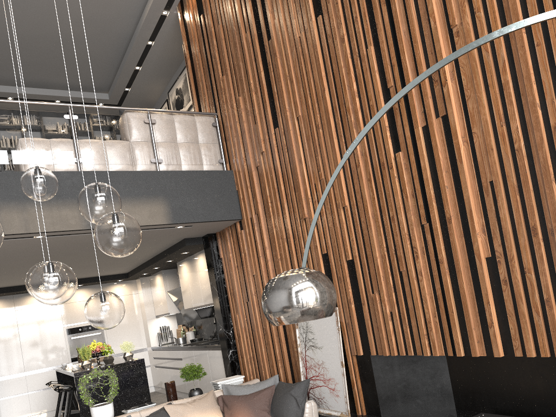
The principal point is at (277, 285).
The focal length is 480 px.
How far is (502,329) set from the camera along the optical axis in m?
2.99

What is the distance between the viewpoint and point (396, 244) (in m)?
3.64

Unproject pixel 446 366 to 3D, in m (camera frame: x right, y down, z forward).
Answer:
(1.40, 0.67, 3.96)

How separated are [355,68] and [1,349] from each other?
7.69m

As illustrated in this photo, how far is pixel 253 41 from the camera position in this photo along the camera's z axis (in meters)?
4.95

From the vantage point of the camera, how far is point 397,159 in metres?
3.51

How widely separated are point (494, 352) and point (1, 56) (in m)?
7.92

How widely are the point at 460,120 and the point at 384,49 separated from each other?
89 centimetres

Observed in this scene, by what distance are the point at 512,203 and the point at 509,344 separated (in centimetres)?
87

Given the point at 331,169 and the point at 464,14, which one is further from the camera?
the point at 331,169

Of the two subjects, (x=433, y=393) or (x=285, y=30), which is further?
(x=285, y=30)

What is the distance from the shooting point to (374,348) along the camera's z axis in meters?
4.02

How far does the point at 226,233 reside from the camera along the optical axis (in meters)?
6.09

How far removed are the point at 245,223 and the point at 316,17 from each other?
7.57 feet

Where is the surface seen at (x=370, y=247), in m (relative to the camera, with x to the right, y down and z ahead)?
(0.76, -0.32, 3.90)

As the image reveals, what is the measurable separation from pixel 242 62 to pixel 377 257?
2.88 metres

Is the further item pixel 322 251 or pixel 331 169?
pixel 322 251

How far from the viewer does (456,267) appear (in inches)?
125

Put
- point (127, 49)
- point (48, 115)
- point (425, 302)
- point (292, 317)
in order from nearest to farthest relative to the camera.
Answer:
1. point (292, 317)
2. point (425, 302)
3. point (48, 115)
4. point (127, 49)

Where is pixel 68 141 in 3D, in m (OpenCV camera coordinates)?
(-2.15, -1.48, 4.87)

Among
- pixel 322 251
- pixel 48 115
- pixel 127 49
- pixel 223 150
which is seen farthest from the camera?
pixel 127 49

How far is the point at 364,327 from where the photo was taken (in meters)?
4.10

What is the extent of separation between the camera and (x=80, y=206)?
2.65 meters
